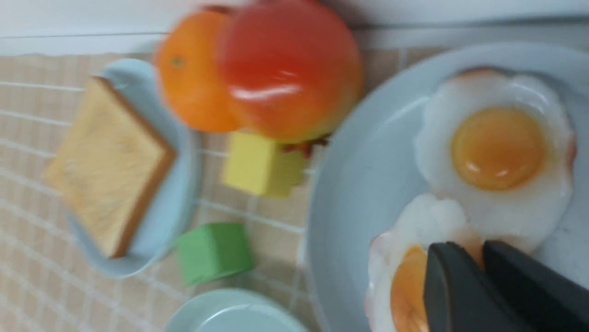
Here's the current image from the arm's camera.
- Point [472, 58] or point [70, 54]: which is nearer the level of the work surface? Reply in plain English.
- Point [70, 54] is lower.
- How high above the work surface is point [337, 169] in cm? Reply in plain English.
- Its height is 1.7 cm.
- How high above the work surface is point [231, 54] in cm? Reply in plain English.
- It's 8.3 cm up.
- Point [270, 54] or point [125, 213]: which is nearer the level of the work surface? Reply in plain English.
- Point [125, 213] is lower.
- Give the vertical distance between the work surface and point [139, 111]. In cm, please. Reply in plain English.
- It's 1.5 cm up.
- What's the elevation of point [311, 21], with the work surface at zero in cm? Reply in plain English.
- It's 6.2 cm up.
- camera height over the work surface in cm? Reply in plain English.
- It's 22.4 cm up.
